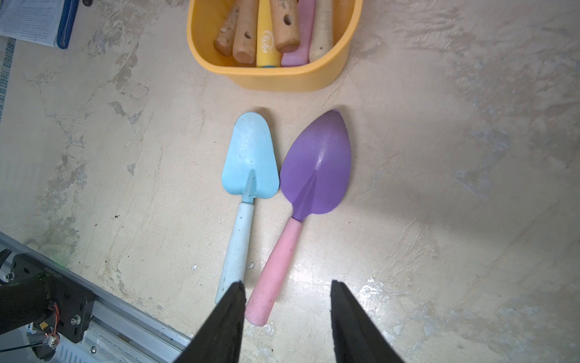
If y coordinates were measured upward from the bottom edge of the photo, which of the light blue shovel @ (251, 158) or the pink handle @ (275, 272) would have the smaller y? the pink handle
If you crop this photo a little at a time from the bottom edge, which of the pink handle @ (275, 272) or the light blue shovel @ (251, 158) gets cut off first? the pink handle
